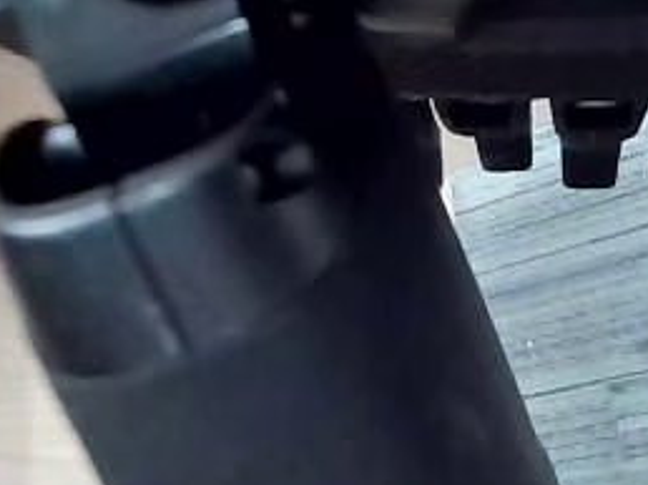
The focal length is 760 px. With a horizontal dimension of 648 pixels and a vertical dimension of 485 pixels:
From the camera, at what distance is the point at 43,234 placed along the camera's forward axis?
5.5 cm

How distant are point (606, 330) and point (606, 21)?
0.59 metres

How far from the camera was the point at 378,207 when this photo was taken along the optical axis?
5.9cm

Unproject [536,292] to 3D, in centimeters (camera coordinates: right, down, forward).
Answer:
(18.6, 4.4, 64.5)

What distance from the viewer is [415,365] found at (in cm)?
6.1

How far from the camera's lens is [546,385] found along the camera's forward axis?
62.5 cm

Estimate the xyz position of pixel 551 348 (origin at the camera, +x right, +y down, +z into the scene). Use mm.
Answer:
(194, 91, 628)

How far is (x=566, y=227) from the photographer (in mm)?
638

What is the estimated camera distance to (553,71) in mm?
64

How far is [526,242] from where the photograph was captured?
660 millimetres

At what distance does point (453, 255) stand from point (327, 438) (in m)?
0.02

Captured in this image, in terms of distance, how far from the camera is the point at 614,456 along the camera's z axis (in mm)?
577

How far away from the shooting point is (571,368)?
0.61 m

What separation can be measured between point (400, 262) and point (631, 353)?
0.58 m

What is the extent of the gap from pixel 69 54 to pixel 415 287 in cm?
3.0

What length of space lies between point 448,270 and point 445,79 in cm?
1.7

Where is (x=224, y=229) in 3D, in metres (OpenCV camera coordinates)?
(-0.006, -0.001, 0.054)

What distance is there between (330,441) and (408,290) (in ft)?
0.04
